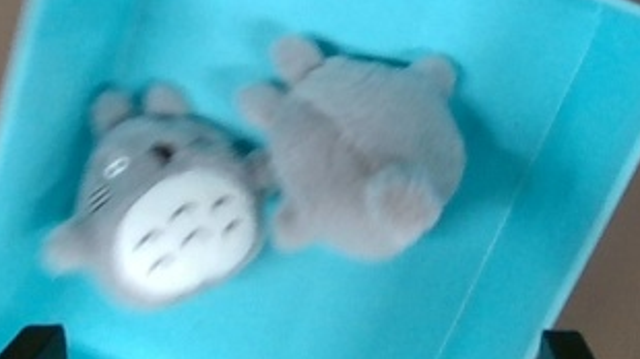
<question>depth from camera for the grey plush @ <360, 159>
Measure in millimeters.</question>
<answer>Around 350 mm.</answer>
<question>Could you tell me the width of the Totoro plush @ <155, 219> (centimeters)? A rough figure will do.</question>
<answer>Around 9 cm.</answer>
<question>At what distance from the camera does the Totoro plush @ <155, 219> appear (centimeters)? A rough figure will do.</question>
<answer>Around 37 cm.</answer>
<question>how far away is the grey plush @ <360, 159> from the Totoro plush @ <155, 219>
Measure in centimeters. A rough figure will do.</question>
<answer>Around 10 cm.</answer>
